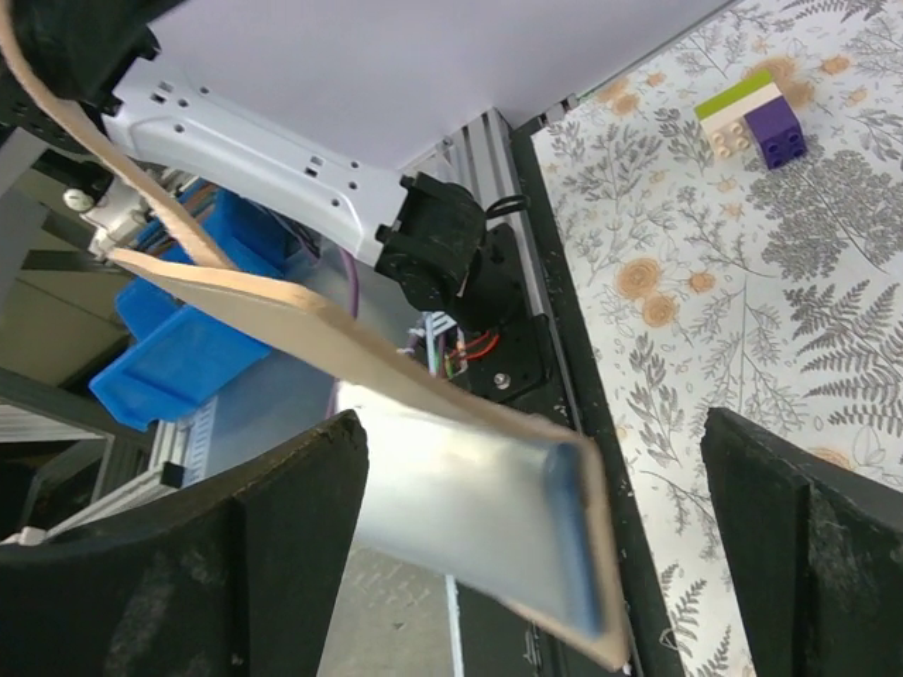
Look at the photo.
**Check whether the small purple cube sits less than 800 millimetres away from the jaw tips.**
yes

